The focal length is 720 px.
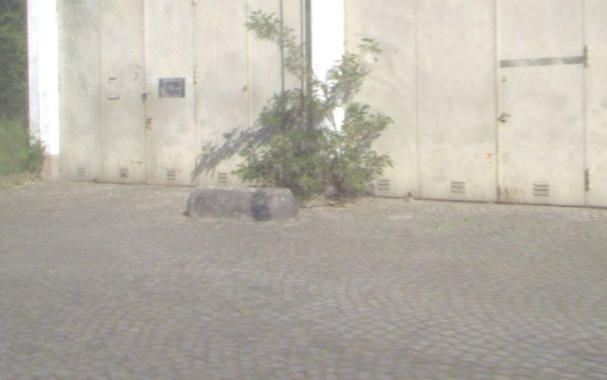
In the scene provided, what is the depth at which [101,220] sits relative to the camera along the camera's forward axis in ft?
29.1

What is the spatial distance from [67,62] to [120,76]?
1417 millimetres

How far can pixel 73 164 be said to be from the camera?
43.5 feet

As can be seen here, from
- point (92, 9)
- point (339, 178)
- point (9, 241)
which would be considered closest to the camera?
point (9, 241)

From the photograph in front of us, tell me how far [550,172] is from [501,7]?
2077 mm

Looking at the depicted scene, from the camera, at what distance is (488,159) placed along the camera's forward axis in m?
9.28

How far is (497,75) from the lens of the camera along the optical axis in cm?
912

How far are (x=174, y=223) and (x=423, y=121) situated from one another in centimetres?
359

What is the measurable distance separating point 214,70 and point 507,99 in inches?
184

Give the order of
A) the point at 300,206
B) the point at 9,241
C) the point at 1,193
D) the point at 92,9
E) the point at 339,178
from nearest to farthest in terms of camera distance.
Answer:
the point at 9,241, the point at 300,206, the point at 339,178, the point at 1,193, the point at 92,9

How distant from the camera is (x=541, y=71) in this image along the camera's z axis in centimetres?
883

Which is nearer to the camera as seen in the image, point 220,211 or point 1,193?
point 220,211

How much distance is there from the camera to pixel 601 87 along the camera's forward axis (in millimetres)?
8501

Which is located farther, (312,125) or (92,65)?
(92,65)

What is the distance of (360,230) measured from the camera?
7826 millimetres

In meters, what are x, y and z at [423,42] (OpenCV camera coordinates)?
(1.61, -1.91, 9.57)

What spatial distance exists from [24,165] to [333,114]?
7.06m

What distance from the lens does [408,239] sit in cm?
733

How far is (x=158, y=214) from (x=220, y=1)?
3.82 meters

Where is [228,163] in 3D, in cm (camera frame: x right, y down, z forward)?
(-118, -41, 1142)

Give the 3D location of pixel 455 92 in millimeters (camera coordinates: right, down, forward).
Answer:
(1996, -1226, 9405)

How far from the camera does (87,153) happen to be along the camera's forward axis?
13.1 meters

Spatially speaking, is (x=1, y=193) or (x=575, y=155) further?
(x=1, y=193)
